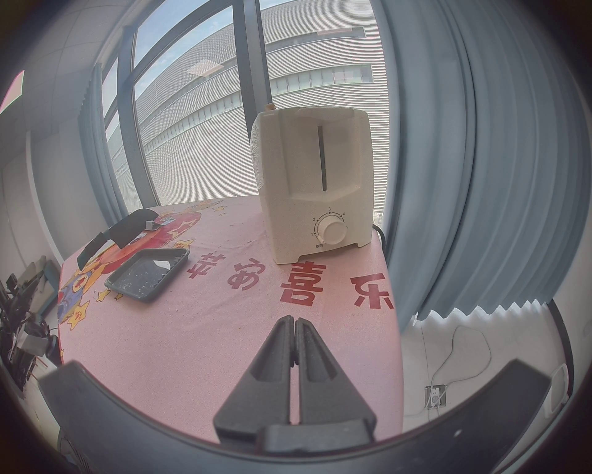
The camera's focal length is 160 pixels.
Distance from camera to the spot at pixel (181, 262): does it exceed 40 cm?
no
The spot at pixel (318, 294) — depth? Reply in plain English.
The camera sees the spot at pixel (318, 294) at a depth of 14.6 cm.
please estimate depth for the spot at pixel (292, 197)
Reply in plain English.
The distance from the camera to the spot at pixel (292, 197) comes out to 15.5 cm.
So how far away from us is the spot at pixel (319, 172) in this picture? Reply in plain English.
The distance from the camera to the spot at pixel (319, 172) is 15.0 cm.
